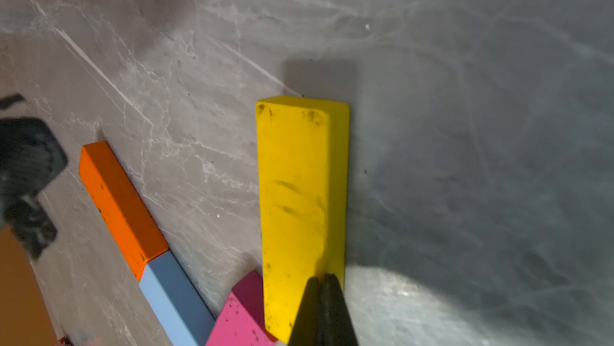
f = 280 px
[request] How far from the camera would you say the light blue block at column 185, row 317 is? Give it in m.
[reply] approximately 0.162 meters
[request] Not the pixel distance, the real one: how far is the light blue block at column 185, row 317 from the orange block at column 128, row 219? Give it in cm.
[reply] approximately 6.6 centimeters
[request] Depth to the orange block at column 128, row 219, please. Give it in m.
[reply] approximately 0.178 meters
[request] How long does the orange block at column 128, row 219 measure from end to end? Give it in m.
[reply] approximately 0.087 meters
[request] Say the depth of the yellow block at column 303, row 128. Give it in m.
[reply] approximately 0.087 meters
